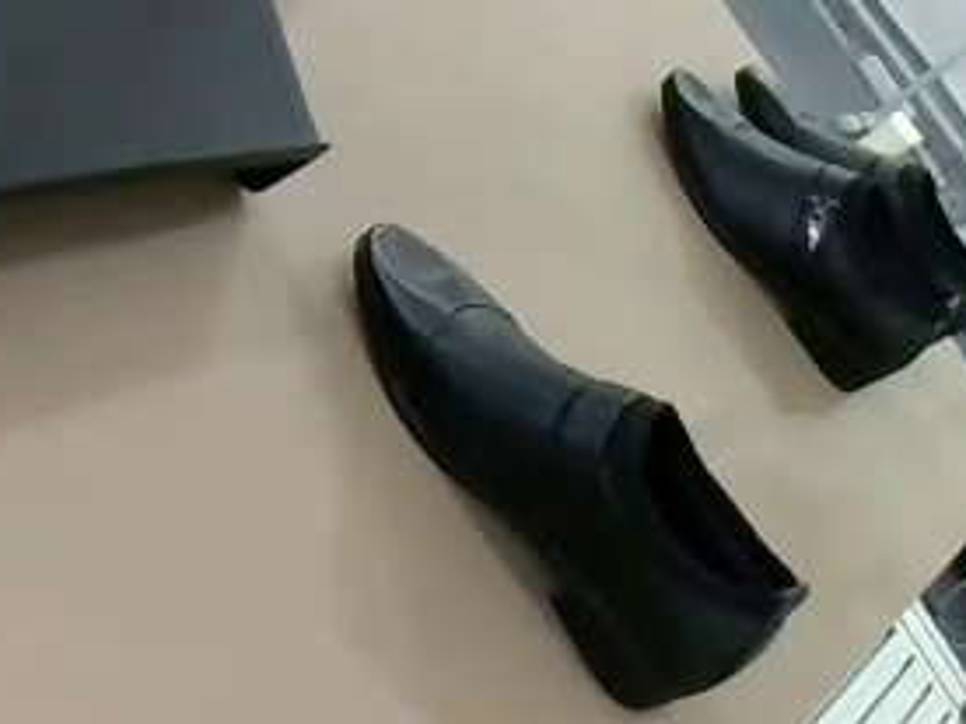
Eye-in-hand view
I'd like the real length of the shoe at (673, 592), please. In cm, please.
26.8
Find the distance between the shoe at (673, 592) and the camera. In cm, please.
56.1
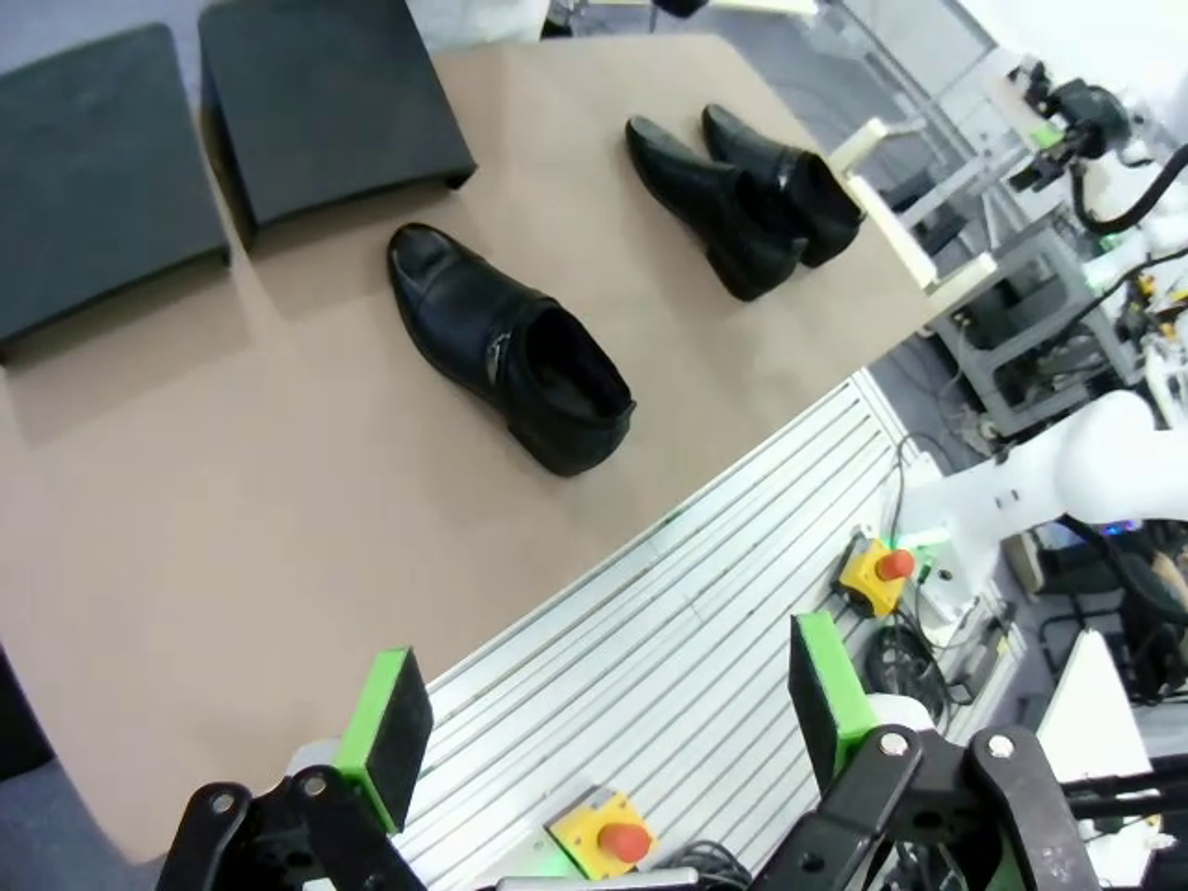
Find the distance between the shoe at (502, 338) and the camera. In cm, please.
50.8
